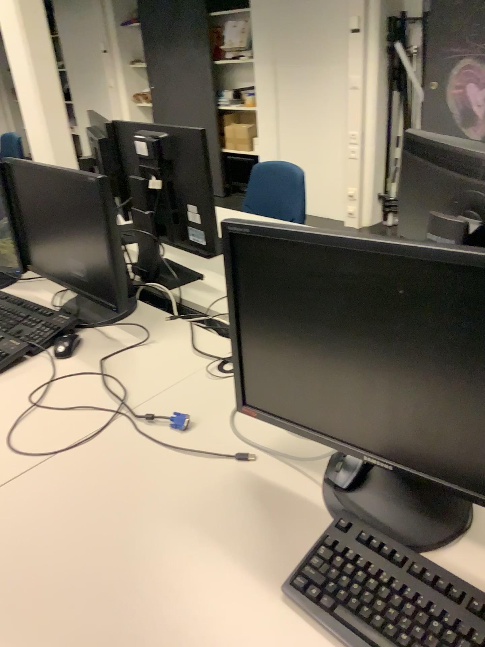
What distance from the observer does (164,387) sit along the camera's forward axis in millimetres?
1279

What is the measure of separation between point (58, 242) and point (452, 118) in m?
3.02

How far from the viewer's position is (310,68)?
425cm

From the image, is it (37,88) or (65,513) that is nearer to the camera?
(65,513)

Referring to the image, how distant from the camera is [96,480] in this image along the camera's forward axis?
1.02 meters

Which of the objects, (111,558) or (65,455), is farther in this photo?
(65,455)

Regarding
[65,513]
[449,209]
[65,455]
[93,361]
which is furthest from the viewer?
[93,361]

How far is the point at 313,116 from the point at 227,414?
148 inches

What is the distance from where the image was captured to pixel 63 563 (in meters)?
0.86

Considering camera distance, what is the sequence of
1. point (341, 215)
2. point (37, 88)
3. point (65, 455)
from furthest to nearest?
point (341, 215), point (37, 88), point (65, 455)

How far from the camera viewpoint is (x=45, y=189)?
60.7 inches

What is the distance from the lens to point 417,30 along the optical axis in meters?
3.70

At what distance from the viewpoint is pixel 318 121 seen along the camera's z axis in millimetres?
4352

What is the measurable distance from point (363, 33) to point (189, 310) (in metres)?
3.10

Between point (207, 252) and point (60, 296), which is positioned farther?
point (207, 252)

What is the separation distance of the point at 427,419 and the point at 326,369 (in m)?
0.17

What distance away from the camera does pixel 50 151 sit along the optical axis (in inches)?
130

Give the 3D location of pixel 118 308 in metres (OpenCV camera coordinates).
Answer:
(-0.36, -0.02, 1.58)

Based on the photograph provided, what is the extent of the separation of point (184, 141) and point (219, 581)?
1.24 m

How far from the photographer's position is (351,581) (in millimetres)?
759

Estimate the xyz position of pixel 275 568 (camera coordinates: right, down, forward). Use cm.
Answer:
(5, 39, 82)

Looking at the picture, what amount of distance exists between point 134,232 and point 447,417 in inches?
53.2

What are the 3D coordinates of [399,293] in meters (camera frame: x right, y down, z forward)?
(0.21, -0.03, 0.71)
